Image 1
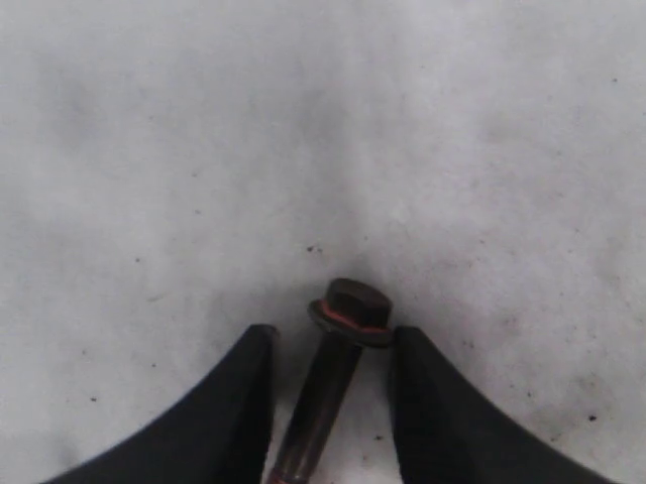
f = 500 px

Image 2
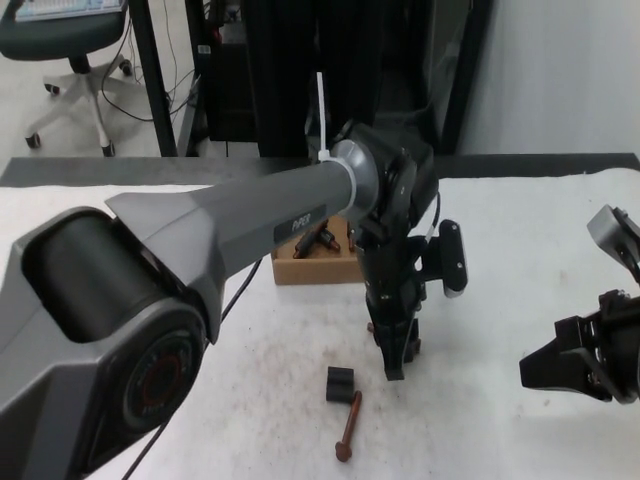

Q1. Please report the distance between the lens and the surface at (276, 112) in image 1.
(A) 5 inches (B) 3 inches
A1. (A)

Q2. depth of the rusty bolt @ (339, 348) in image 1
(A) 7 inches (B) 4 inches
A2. (B)

